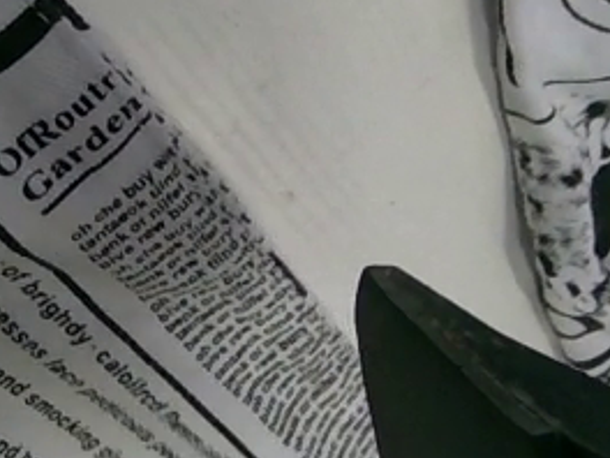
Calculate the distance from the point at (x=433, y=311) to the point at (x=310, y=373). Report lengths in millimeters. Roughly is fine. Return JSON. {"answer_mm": 96}
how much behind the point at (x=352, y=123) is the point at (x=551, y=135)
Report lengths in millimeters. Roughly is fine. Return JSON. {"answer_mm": 31}
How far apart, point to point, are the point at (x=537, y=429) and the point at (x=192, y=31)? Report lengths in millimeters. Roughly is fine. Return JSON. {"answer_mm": 94}
